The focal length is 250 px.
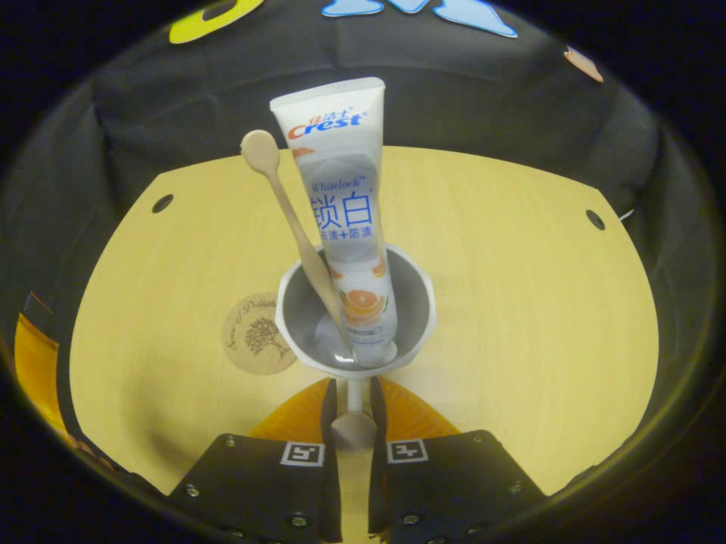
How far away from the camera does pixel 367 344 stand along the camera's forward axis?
12.4 cm

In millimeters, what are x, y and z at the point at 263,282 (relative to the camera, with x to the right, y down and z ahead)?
(-101, 12, 231)

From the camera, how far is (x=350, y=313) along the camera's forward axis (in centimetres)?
11.5

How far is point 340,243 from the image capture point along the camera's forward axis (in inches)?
3.75

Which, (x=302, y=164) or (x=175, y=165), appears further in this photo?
(x=175, y=165)

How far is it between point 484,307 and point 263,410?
0.229 m

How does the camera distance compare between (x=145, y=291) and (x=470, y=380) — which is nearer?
(x=470, y=380)

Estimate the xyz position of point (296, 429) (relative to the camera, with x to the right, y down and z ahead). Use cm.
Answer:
(-2.6, 7.2, 7.5)

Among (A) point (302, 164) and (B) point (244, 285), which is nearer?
(A) point (302, 164)

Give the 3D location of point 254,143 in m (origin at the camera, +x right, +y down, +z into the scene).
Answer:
(-0.043, -0.060, 0.078)

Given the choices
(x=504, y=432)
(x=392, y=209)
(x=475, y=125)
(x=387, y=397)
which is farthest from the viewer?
(x=475, y=125)

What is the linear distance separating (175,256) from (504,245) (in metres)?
0.412

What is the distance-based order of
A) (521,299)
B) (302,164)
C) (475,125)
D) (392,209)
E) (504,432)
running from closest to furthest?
(302,164), (504,432), (521,299), (392,209), (475,125)

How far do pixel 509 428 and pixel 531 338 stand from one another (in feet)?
0.333

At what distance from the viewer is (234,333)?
0.666 feet

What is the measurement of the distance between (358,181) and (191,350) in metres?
0.242

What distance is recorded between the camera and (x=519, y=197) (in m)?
0.288

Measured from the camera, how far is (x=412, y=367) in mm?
184

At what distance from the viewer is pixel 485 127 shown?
355mm

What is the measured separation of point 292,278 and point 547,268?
27.7cm

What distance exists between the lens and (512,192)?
293 mm

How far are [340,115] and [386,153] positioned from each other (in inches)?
12.61

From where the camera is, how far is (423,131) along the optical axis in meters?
0.399
